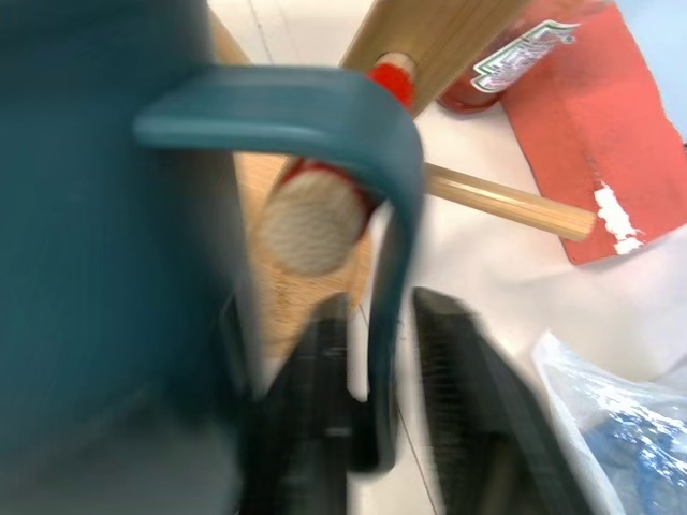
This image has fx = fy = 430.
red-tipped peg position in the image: (323,215)
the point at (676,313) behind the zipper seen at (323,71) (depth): Not in frame
